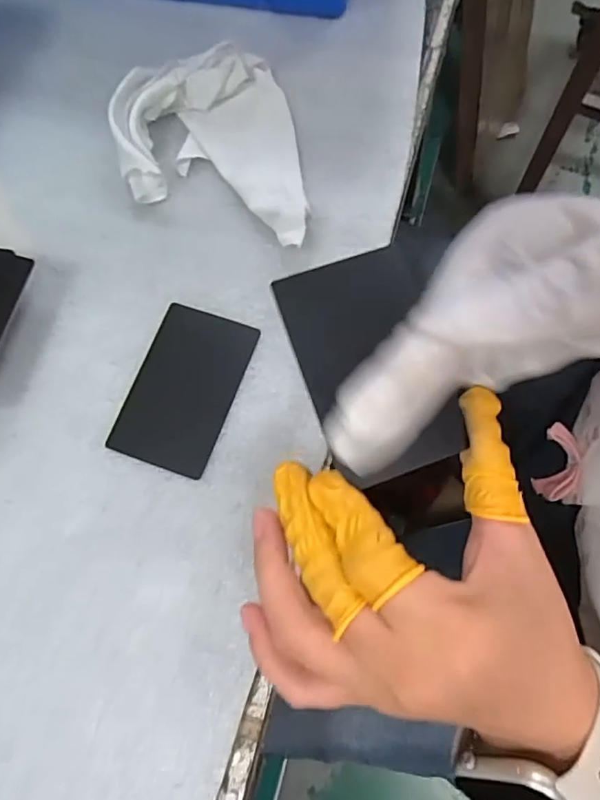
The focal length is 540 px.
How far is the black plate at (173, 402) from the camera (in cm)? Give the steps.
Edge pixels: (214, 314), (151, 465)
Actual size ≈ 8.5 cm
Size in the image = sqrt((214 - 151)^2 + (465 - 314)^2) = 164 px
Distance from the camera = focal length * actual size / size in the image = 540 * 8.5 / 164 = 28.0 cm
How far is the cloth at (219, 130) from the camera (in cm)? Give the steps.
Edge pixels: (123, 79), (301, 243)
Actual size ≈ 13.6 cm
Size in the image = sqrt((301 - 123)^2 + (243 - 79)^2) = 242 px
Distance from the camera = focal length * actual size / size in the image = 540 * 13.6 / 242 = 30.3 cm
